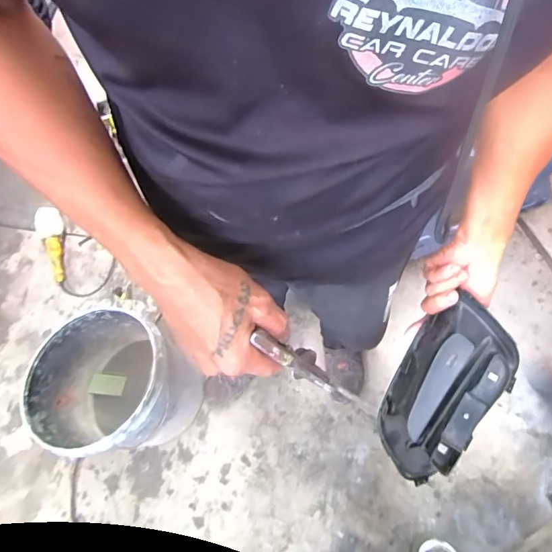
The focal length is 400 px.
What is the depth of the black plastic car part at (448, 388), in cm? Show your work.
Endpoints: (496, 319), (391, 460)
True size ≈ 23.3 cm
Apparent size = √((496 - 391)² + (460 - 319)²) = 176 px
Depth = focal length × true size / apparent size = 400 × 23.3 / 176 = 53.0 cm
